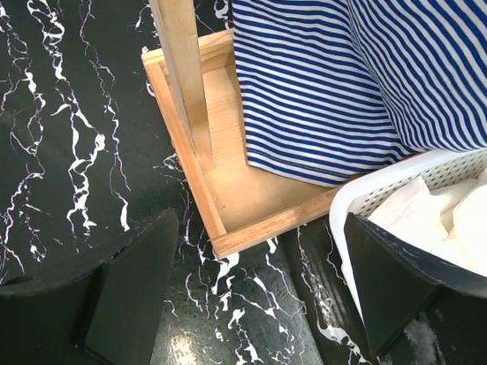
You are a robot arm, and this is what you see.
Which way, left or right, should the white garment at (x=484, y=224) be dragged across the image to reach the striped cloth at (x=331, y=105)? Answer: left
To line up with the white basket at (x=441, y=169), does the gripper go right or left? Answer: right
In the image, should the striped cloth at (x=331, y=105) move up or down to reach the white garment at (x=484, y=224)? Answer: down
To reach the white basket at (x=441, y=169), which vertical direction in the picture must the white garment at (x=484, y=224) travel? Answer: up
